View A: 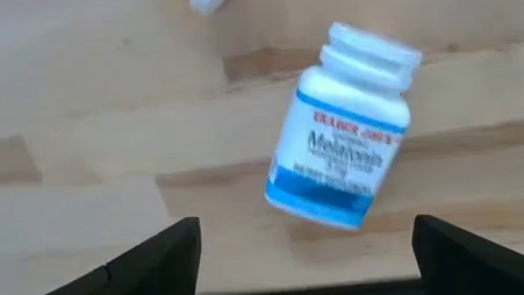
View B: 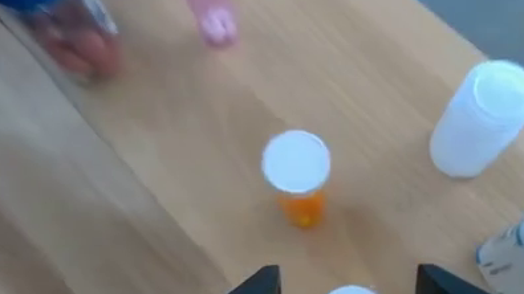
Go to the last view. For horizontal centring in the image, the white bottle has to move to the left.
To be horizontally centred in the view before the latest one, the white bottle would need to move left.
